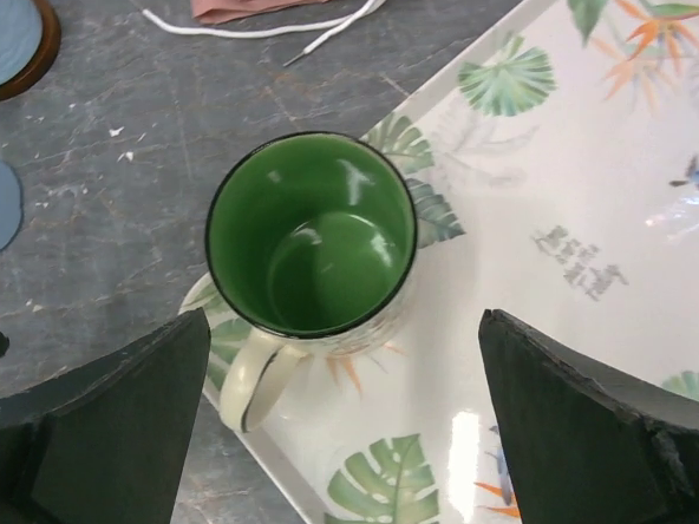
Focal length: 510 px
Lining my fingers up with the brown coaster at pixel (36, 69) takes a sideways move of 24.5 cm left.
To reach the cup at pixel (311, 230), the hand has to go left.
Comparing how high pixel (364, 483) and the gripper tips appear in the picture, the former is lower.
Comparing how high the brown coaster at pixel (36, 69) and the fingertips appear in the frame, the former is higher.
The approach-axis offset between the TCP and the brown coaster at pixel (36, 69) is 28.9 cm.
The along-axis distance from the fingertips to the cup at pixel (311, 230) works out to 15.3 cm.
